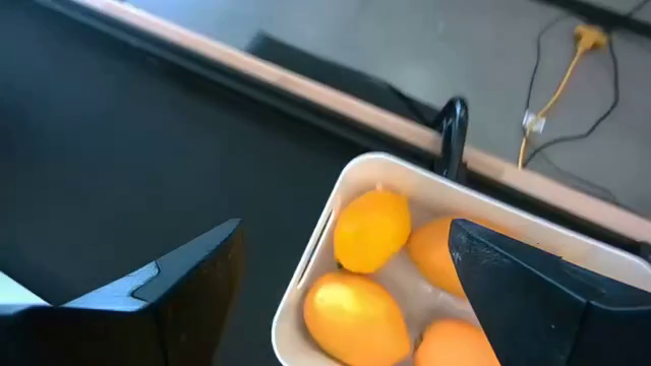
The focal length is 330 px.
the surface at column 497, row 140 distance to camera (cm) ... 111
foreground pick, the surface at column 565, row 79 vs the surface at column 401, row 134 ... surface at column 401, row 134
the surface at column 464, row 51 camera depth (cm) ... 119
